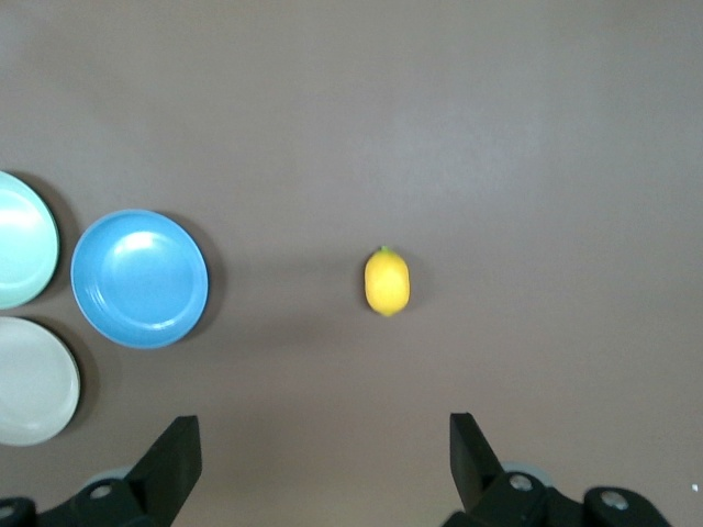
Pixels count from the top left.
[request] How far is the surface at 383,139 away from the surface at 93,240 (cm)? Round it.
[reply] They're about 43 cm apart.
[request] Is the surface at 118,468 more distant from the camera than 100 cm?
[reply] No
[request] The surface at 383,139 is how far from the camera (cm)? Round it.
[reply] 58 cm, roughly.
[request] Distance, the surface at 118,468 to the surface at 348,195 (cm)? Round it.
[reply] About 56 cm.
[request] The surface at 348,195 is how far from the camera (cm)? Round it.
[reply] It's roughly 59 cm from the lens.
